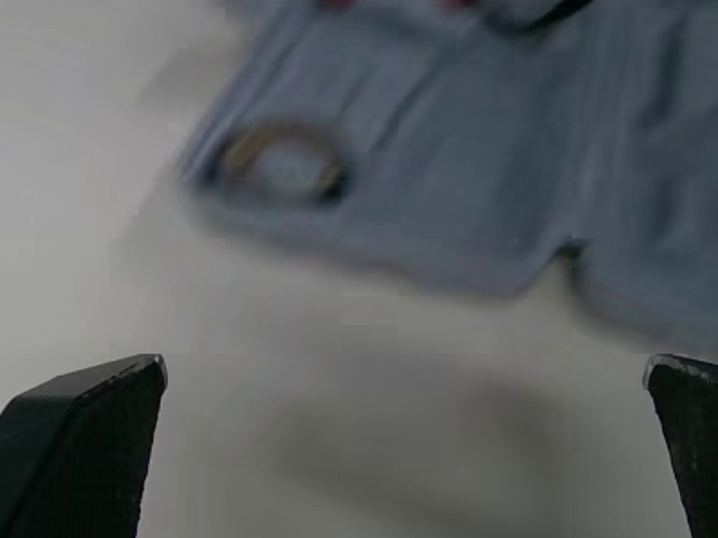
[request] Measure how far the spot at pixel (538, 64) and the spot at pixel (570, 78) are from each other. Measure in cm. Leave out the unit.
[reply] 1.5
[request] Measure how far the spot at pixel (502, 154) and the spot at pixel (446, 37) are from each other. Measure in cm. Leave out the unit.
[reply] 6.7
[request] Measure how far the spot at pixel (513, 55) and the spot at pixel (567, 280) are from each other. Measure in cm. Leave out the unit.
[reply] 10.7
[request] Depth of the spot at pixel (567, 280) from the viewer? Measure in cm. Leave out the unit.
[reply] 21.6
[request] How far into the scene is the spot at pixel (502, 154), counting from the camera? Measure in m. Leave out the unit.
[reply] 0.246
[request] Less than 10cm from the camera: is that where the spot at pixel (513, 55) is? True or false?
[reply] false
